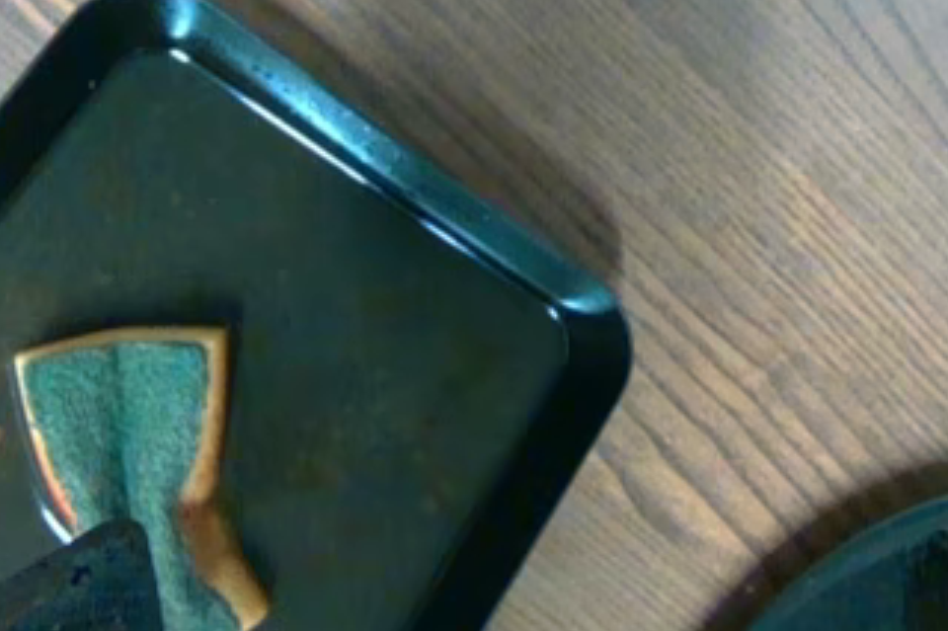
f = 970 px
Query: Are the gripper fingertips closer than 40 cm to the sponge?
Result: yes
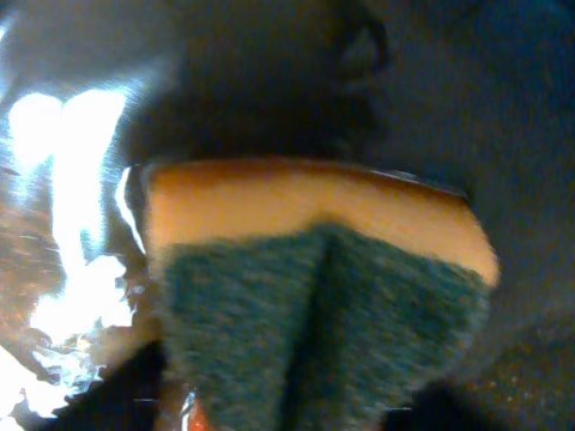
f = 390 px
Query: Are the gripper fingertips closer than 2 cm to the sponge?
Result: no
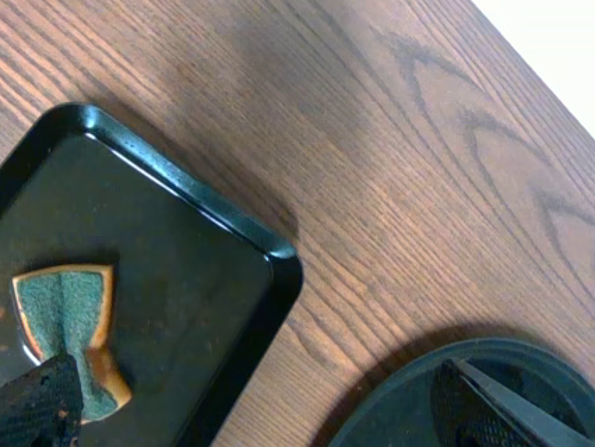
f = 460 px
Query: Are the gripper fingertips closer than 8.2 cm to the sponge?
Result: no
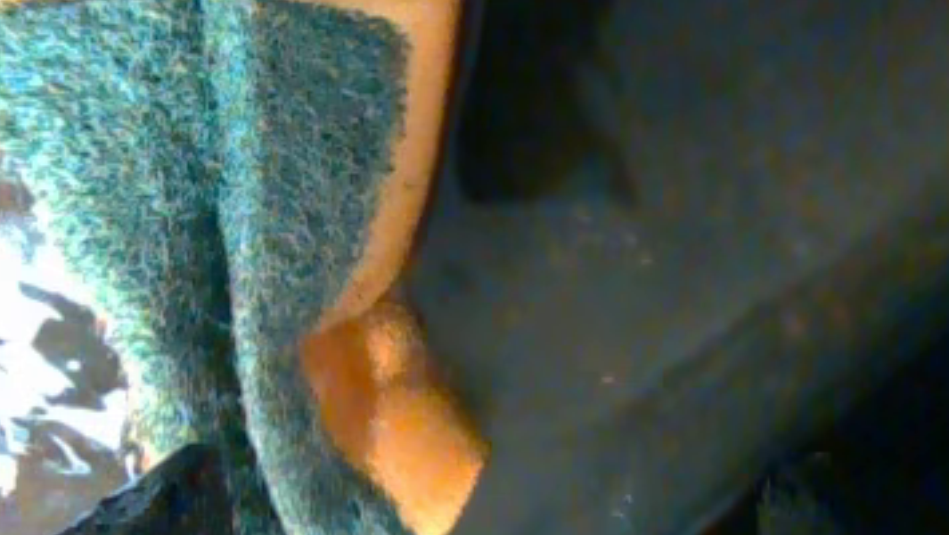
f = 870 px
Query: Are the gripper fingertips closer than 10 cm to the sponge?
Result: yes
